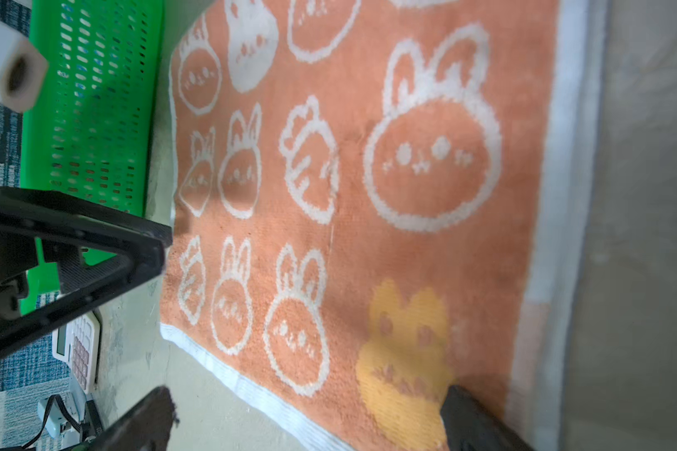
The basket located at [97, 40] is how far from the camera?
25.8 cm.

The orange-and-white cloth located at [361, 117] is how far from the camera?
12.6 cm.

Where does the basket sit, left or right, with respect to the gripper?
Pretty sure it's left.

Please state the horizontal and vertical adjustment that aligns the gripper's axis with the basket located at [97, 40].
It's 19.0 cm left and 13.0 cm up.

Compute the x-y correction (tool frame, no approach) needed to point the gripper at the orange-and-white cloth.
Approximately 2.6 cm right and 7.9 cm up.

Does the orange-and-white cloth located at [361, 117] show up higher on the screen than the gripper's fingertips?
Yes.

